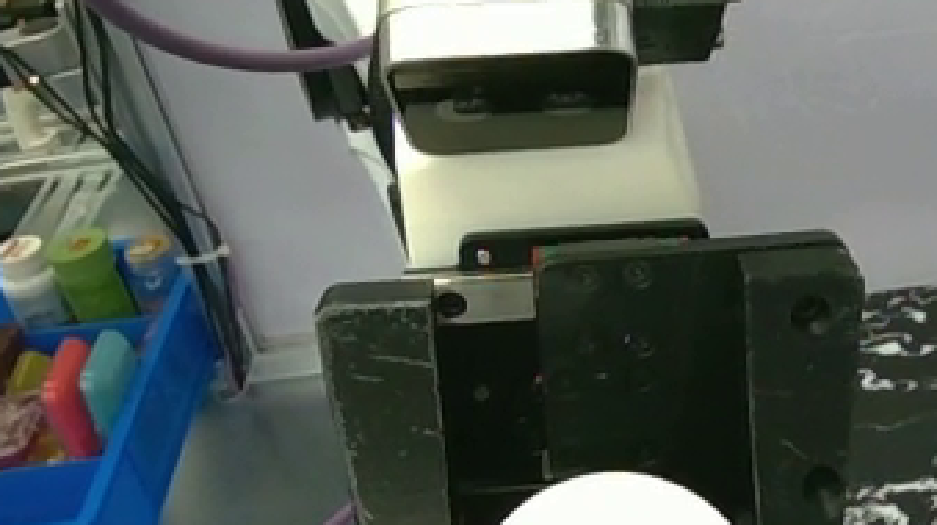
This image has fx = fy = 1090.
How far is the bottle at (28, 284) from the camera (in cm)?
77.7
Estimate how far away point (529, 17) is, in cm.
17.3
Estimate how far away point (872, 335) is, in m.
0.795
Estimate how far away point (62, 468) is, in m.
0.652
